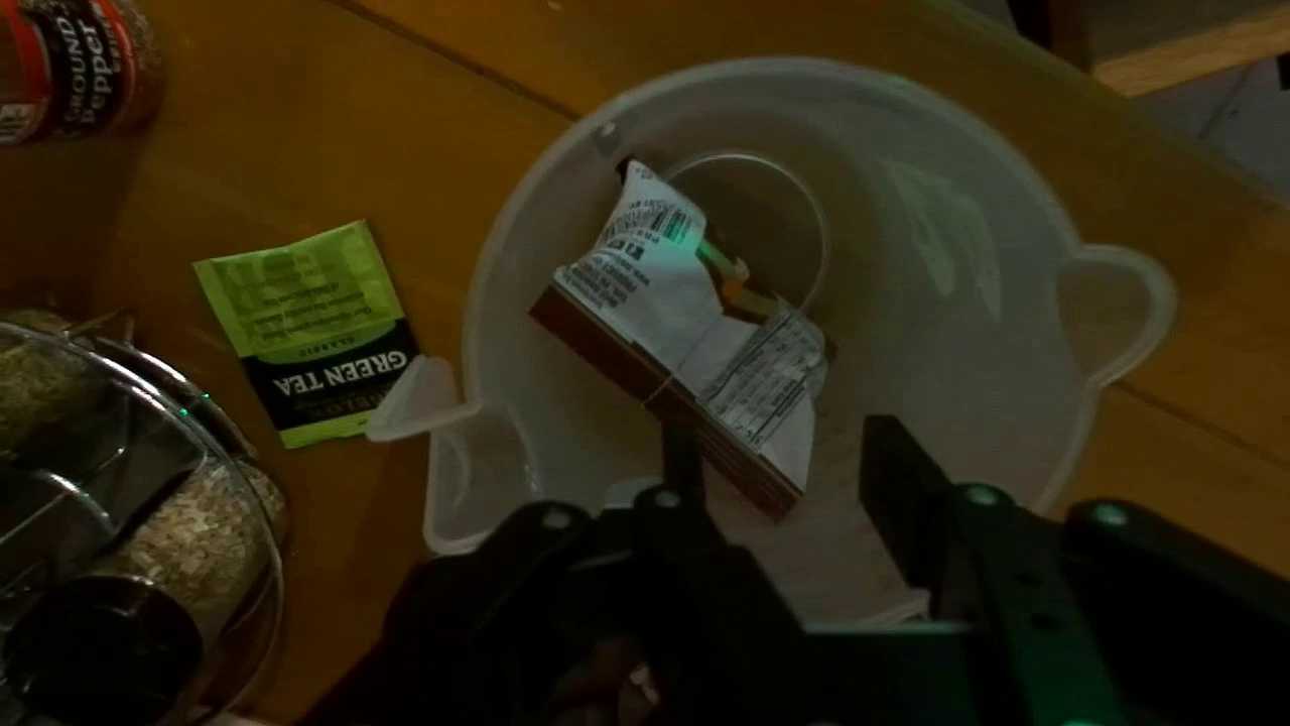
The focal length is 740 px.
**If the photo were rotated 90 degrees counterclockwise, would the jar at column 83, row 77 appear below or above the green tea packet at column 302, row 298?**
below

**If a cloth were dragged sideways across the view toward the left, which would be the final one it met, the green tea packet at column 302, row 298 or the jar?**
the jar

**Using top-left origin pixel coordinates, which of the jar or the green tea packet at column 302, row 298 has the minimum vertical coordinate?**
the jar

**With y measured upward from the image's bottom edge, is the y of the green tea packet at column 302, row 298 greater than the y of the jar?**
no

